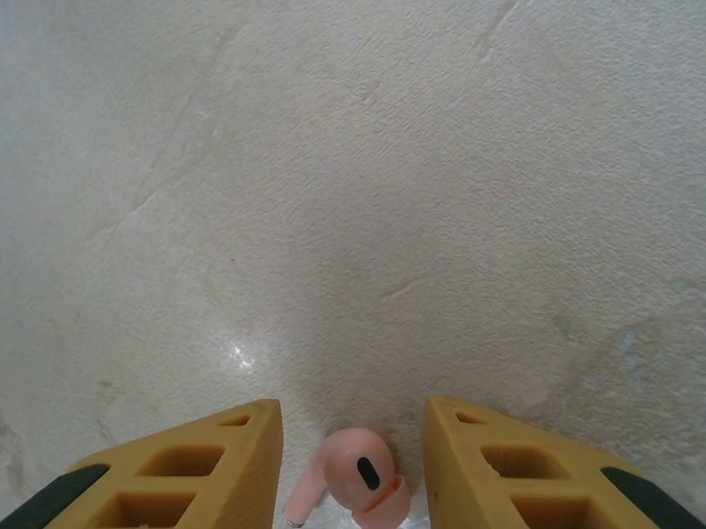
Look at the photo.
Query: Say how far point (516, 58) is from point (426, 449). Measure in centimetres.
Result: Just about 8.5 cm.
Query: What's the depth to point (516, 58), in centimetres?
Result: 9.1 cm, roughly.
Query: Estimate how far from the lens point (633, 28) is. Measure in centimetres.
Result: I'd say 8.3 cm.
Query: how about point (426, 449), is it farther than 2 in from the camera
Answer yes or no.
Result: yes
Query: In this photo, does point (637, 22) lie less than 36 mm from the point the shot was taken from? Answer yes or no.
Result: no
